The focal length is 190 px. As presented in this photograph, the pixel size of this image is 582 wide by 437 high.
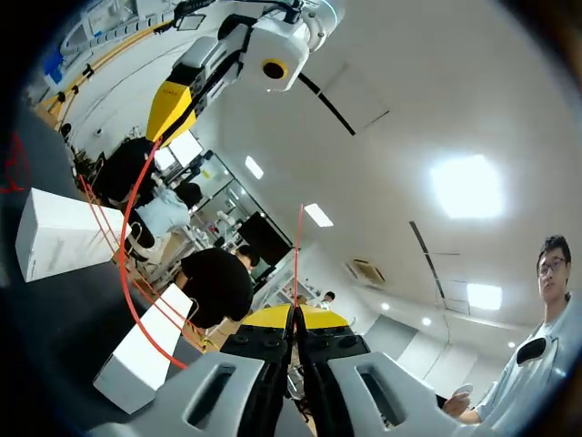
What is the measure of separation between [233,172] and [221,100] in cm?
288.3

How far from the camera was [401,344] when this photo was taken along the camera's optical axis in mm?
3925

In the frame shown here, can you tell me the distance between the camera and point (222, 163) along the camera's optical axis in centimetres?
584.2

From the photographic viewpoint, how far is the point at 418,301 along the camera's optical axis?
319.1cm

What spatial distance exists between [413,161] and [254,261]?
1694 millimetres

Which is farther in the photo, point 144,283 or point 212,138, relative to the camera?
point 212,138

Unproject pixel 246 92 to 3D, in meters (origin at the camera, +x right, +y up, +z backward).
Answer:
(-0.834, 2.215, -2.647)

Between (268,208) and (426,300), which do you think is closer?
(426,300)

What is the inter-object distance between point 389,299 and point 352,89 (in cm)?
428.8

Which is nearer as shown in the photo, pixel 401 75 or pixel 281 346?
pixel 281 346

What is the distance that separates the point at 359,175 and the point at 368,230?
1082mm

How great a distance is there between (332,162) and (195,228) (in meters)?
1.92

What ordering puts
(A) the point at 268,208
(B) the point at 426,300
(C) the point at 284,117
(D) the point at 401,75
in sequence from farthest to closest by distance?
(A) the point at 268,208
(B) the point at 426,300
(C) the point at 284,117
(D) the point at 401,75

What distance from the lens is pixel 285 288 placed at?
4.61 meters

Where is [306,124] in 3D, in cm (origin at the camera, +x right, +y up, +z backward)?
(14.6, 130.5, -231.2)

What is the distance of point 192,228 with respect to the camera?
1.72 m

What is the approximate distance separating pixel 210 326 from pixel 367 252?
3.07 m

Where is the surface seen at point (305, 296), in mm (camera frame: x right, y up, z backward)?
(239, -1910, -4730)

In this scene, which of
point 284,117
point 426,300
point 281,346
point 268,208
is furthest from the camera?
point 268,208

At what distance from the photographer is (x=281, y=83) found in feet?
0.54

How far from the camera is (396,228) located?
94.17 inches

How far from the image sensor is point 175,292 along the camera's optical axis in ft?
1.03

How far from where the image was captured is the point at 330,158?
2496mm
